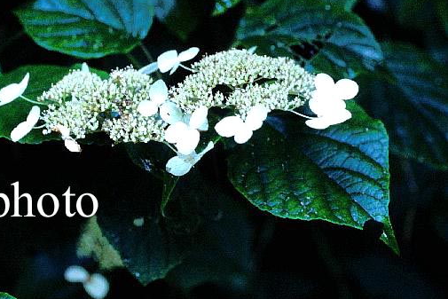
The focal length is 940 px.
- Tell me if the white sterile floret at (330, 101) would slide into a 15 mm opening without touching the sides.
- no
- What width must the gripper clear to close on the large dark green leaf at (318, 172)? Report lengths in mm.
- 78 mm
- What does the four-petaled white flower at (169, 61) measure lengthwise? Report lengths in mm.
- 30 mm
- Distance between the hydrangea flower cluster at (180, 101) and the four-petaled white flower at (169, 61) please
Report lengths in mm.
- 35 mm
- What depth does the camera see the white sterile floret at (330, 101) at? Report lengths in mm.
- 439 mm
